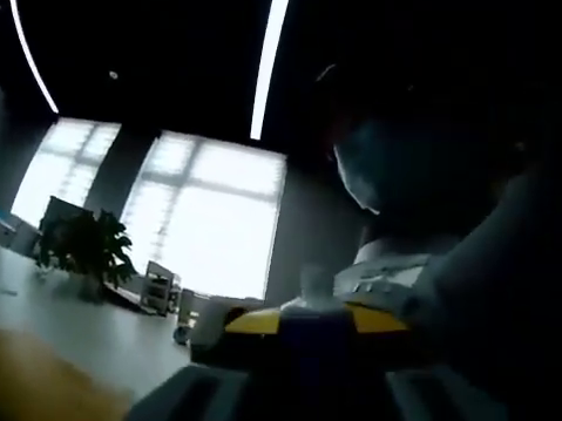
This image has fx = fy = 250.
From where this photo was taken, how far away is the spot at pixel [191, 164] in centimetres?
293 centimetres.
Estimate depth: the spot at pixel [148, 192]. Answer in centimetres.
270 centimetres.
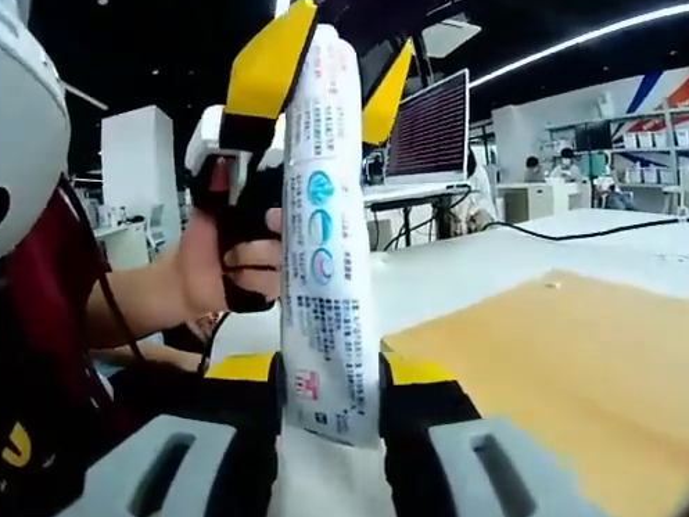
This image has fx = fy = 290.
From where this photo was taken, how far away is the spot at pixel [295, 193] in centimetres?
9 centimetres.
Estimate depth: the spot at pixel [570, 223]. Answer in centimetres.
62 centimetres.
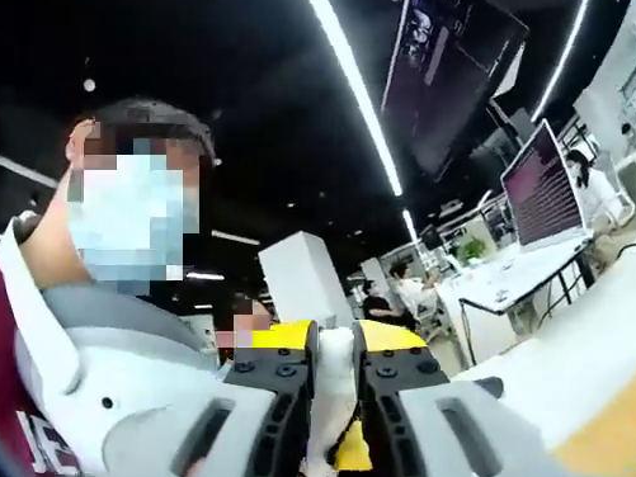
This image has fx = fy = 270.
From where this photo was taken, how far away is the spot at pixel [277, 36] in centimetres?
186 centimetres.
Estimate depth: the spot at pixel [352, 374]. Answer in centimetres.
10 centimetres.
